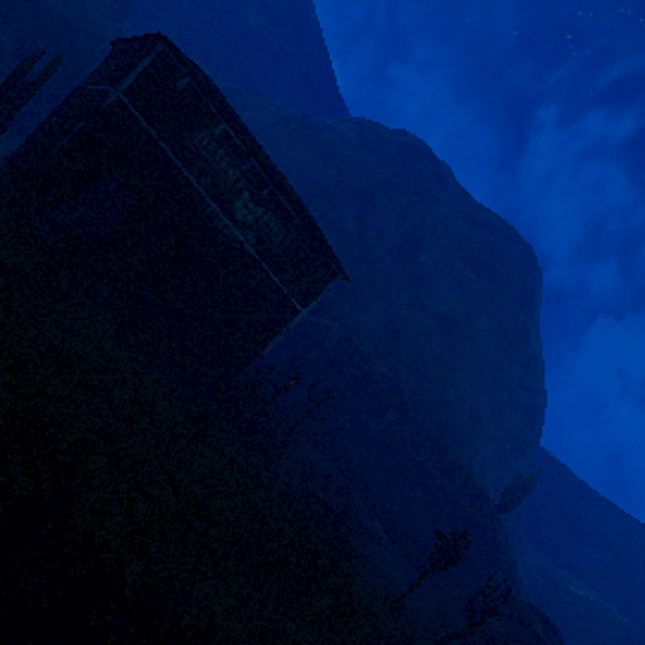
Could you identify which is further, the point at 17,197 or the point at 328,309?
the point at 328,309

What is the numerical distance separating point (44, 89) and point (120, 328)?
109ft

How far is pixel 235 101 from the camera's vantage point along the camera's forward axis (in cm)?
7668

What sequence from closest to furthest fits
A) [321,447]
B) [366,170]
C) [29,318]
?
[29,318], [321,447], [366,170]

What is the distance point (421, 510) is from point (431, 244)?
29398mm

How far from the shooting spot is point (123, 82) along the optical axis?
25.6 meters

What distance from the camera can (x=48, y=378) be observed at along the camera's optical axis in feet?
50.7

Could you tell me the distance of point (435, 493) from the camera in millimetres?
43497

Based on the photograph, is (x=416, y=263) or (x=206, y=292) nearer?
(x=206, y=292)

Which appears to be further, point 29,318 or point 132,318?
point 132,318

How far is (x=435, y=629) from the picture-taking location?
30.2m

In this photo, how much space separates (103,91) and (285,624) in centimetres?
1879

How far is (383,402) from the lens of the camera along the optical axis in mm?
46344

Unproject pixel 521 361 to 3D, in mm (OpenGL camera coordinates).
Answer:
(17679, -3854, -69479)

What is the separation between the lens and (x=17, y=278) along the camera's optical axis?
18316 millimetres

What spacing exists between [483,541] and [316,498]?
2019 cm

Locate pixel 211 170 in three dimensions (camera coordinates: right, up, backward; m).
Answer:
(-3.80, 4.91, -27.46)

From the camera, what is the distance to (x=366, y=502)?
41.8m

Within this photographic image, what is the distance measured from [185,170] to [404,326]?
34.5 m

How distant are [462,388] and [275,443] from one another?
102 feet

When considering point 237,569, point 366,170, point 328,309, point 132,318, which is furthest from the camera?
point 366,170

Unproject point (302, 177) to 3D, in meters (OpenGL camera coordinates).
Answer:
(-1.77, 11.35, -67.12)

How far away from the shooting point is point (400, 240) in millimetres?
64584
